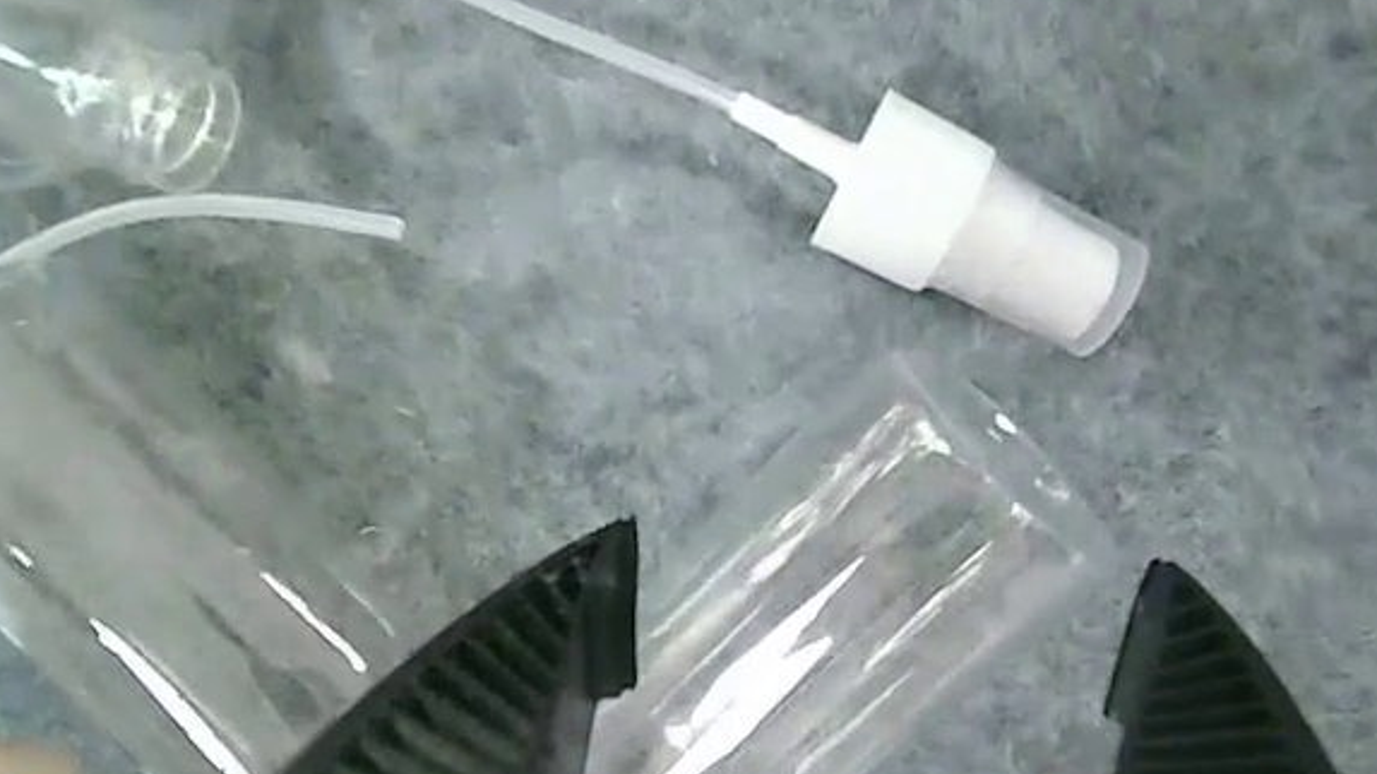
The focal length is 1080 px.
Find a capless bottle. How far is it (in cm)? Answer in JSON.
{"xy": [863, 614], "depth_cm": 17.6}
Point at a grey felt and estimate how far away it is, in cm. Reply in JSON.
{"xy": [1298, 27], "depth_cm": 14.6}
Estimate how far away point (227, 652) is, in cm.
19.2
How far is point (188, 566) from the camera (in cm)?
18.8
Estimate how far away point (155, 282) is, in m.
0.177
